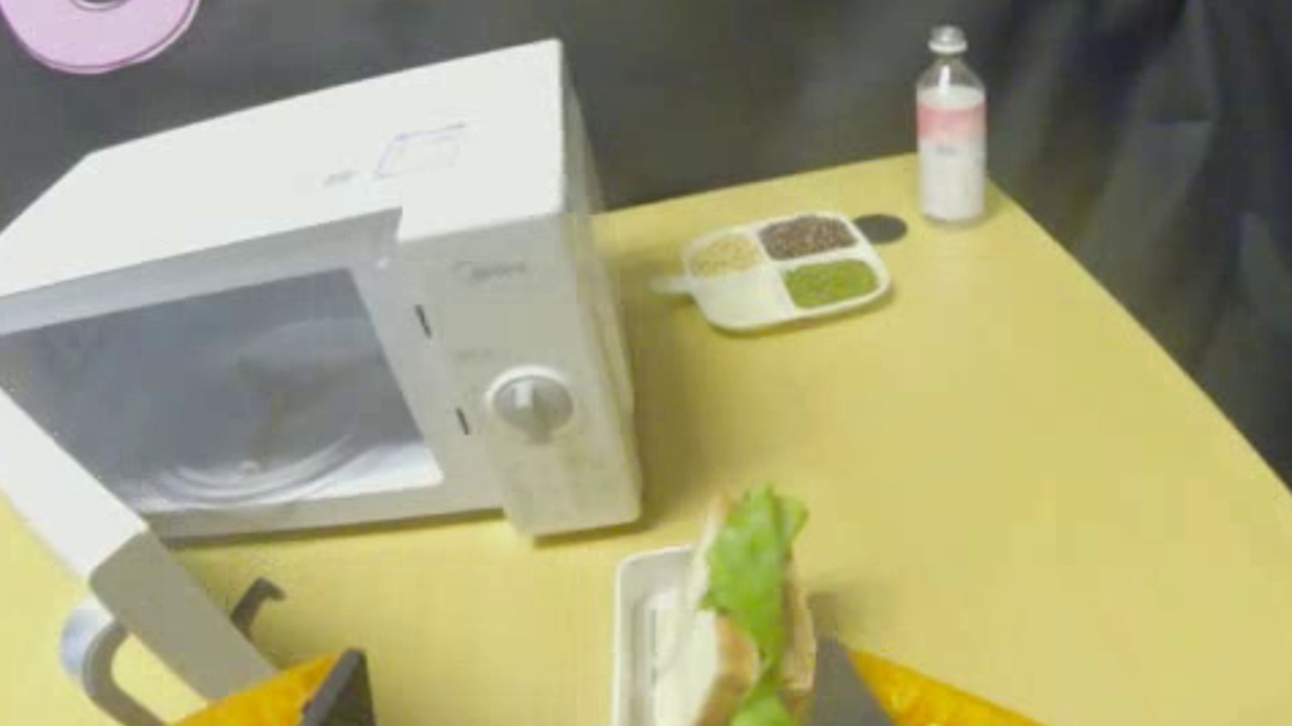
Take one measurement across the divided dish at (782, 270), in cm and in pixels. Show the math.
Real size: about 17.5 cm
Edges: (681, 292), (881, 252)
Apparent size = sqrt((881 - 681)^2 + (292 - 252)^2) = 204 px
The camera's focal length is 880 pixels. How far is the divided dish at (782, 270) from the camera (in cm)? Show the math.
Distance from the camera = focal length * real size / apparent size = 880 * 17.5 / 204 = 75.5 cm
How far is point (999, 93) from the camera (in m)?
0.806
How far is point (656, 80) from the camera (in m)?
0.801
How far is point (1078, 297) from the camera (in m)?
0.613
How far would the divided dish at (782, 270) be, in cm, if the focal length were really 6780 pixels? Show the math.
Distance from the camera = focal length * real size / apparent size = 6780 * 17.5 / 204 = 581.6 cm
